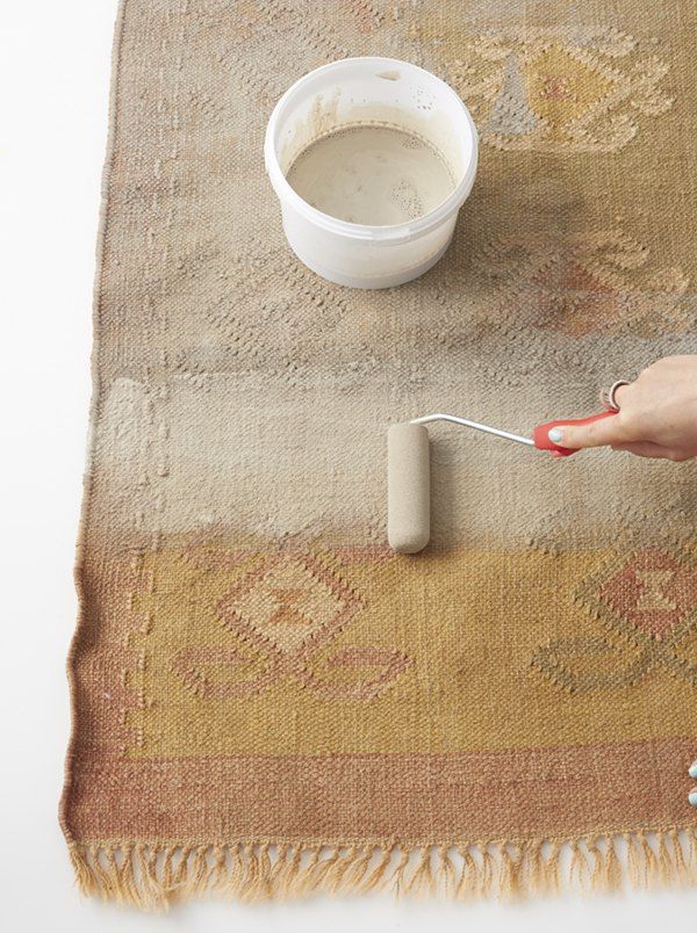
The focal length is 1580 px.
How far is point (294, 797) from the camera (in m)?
1.237
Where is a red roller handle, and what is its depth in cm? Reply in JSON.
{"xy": [561, 422], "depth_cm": 120.5}
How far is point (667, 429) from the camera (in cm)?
113.7
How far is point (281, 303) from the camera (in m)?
1.348
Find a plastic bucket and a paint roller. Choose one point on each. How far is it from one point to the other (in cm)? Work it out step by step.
Plastic bucket: at (368, 108), depth ≈ 135.9 cm
Paint roller: at (419, 471), depth ≈ 127.7 cm
Gap in the image plane ≈ 31.5 cm
Depth gap = 135.9 − 127.7 = 8.2 cm
Total distance = √(gap in the image plane² + depth gap²) = √(31.5² + 8.2²) = 32.5 cm
